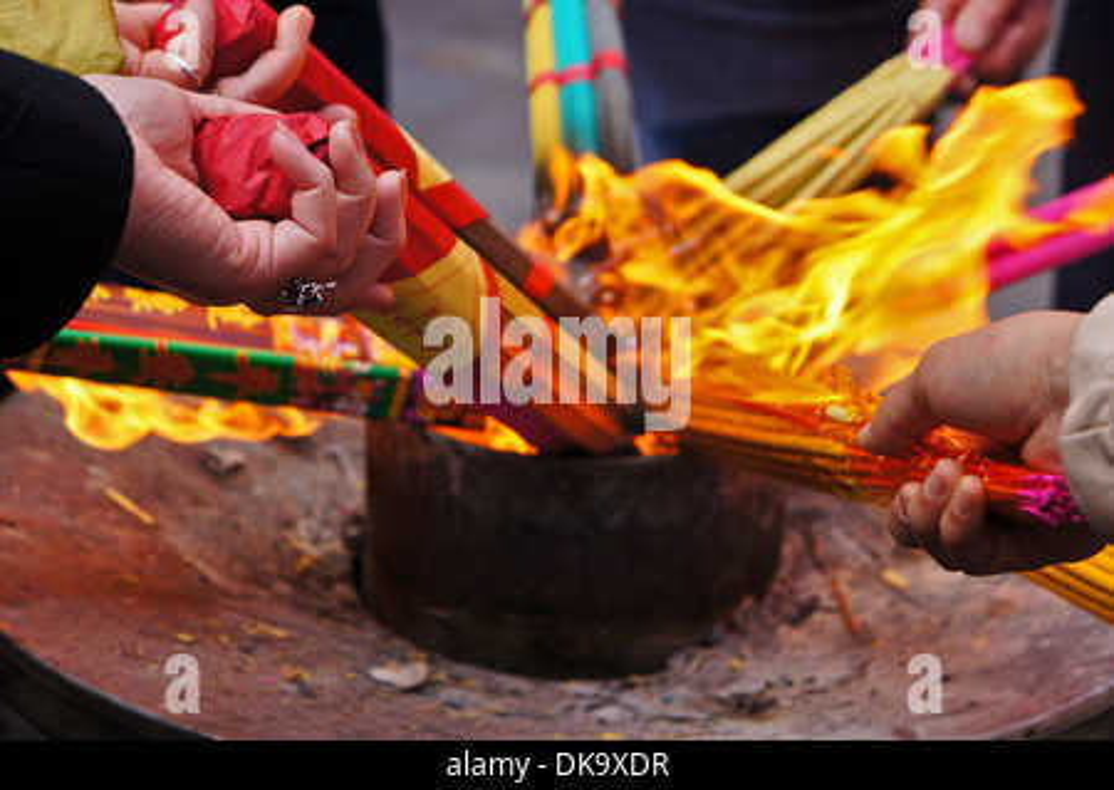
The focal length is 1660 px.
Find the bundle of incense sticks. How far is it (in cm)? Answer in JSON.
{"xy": [852, 469], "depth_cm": 88.9}
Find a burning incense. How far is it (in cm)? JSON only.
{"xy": [464, 298], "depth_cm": 94.8}
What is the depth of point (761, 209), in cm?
116.2
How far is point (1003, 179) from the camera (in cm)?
112.3
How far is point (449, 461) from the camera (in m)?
1.09
